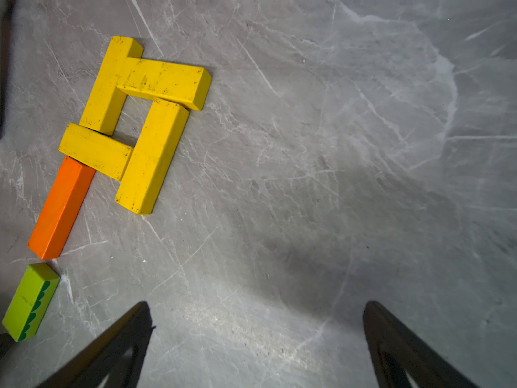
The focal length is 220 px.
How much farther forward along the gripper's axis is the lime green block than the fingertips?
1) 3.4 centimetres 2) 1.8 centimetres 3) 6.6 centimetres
3) 6.6 centimetres
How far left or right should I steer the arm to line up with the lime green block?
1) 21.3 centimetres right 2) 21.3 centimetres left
2) 21.3 centimetres left
